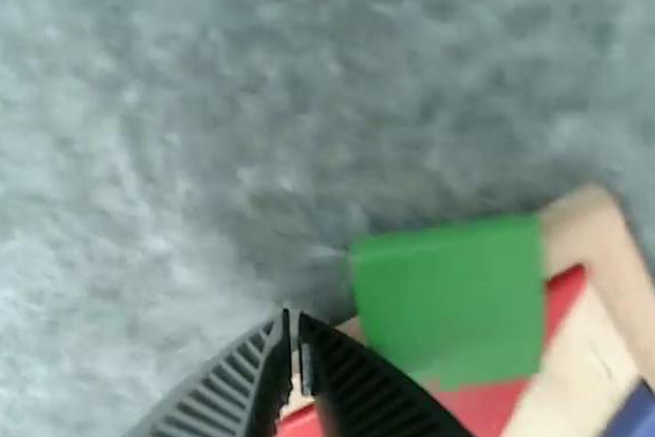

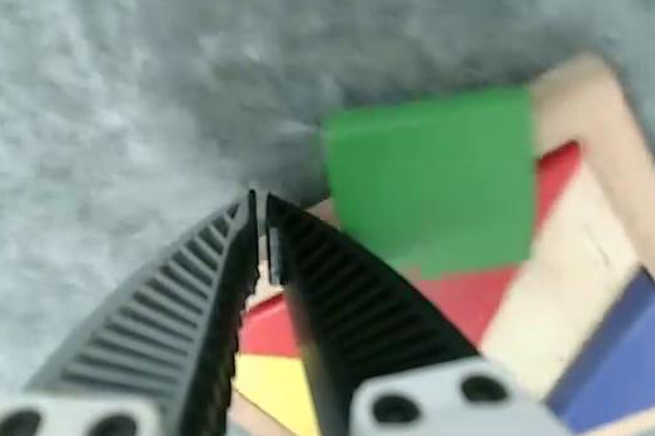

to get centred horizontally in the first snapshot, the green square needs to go left.
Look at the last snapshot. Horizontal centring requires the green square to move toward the left.
